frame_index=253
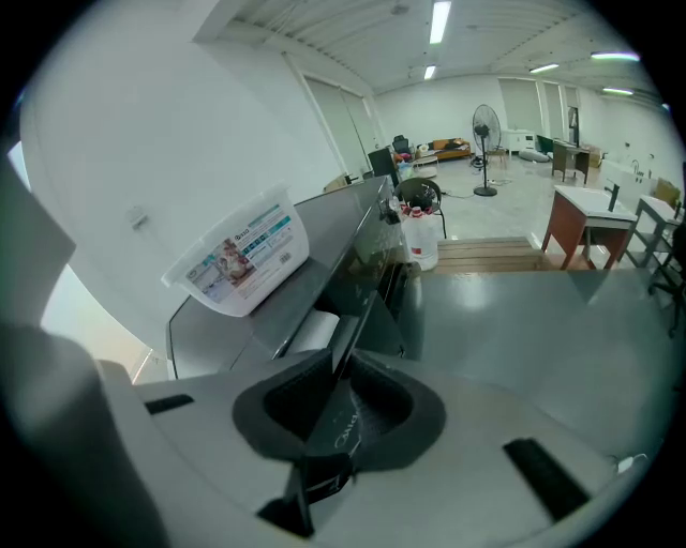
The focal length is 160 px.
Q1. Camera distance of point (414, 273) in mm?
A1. 369mm.

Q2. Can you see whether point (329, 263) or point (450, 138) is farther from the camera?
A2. Point (450, 138).

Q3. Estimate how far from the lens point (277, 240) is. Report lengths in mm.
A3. 169mm.

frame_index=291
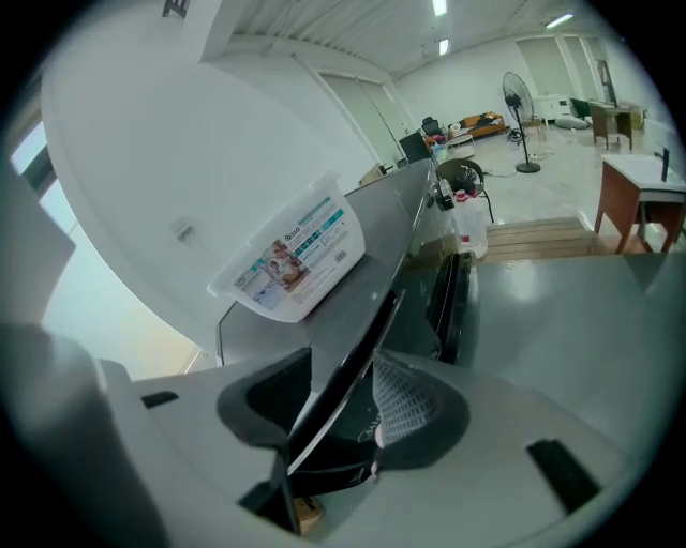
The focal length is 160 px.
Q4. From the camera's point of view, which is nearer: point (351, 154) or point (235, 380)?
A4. Point (235, 380).

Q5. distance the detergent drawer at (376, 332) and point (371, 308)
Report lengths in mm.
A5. 20mm.

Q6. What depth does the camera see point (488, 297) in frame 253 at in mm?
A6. 757mm.

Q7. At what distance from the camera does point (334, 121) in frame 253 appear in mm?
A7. 1998mm.

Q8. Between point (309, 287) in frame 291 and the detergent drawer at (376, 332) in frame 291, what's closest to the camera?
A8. The detergent drawer at (376, 332) in frame 291.

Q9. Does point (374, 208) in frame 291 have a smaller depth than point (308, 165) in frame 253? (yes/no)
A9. Yes.

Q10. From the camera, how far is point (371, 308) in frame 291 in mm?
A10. 132mm.

